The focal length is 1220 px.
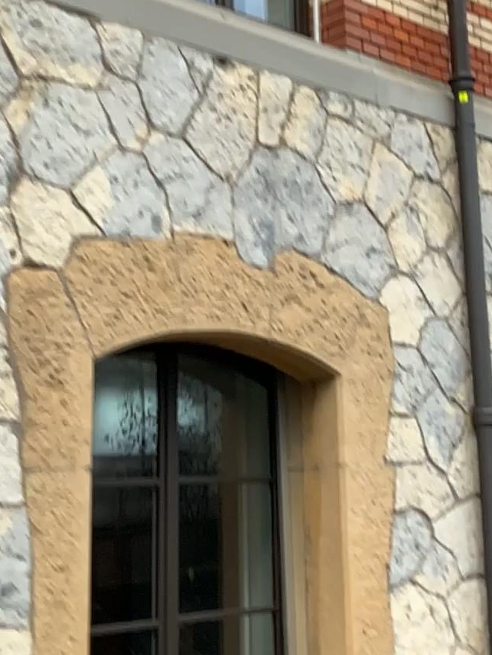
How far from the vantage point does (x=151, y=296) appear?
481 cm

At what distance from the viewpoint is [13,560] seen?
14.0 feet

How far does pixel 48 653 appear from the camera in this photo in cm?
430

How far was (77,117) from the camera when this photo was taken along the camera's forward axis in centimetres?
471

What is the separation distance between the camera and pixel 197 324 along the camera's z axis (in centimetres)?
489

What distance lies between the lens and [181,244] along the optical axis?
4.96 metres

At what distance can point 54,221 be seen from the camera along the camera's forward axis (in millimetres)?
4563
